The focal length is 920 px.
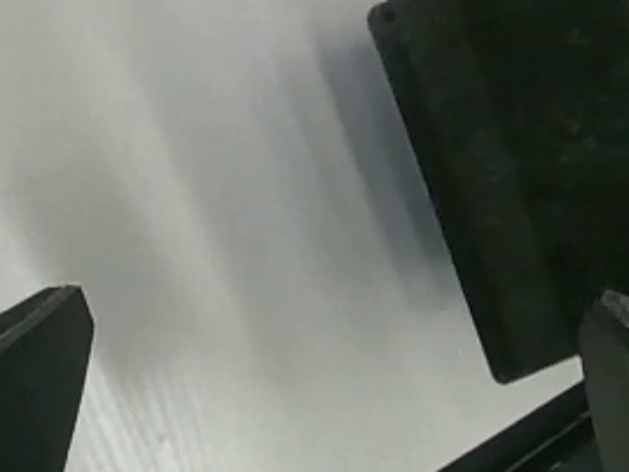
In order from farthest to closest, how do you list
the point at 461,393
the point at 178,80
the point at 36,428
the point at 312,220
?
1. the point at 461,393
2. the point at 312,220
3. the point at 178,80
4. the point at 36,428

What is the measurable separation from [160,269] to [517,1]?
0.131 m

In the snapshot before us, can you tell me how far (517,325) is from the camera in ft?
0.647

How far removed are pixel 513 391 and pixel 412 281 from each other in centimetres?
6.2

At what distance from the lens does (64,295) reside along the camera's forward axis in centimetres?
14.0

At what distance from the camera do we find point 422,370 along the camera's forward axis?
0.318 m

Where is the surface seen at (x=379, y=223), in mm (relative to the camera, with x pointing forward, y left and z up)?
(316, -23, 5)

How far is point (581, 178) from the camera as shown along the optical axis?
0.193 m

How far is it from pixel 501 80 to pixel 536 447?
19.8 cm

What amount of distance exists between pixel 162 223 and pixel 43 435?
0.471ft

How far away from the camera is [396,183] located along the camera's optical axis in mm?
324

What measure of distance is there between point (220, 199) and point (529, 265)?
11.5cm

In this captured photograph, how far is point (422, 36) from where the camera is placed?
18.8 centimetres

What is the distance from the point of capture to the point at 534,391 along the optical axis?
0.350 metres

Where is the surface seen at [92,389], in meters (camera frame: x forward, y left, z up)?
(0.249, 0.060, -0.041)

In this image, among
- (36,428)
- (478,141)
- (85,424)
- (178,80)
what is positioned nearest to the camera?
(36,428)

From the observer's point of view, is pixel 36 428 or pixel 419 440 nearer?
pixel 36 428

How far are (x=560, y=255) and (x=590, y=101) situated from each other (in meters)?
0.033

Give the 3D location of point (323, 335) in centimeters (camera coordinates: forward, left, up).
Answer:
(29.6, -0.3, -3.2)

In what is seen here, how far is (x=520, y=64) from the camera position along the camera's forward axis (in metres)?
0.189

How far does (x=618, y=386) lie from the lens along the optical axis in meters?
0.132

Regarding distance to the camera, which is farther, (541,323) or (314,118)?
(314,118)

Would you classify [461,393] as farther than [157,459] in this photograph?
Yes
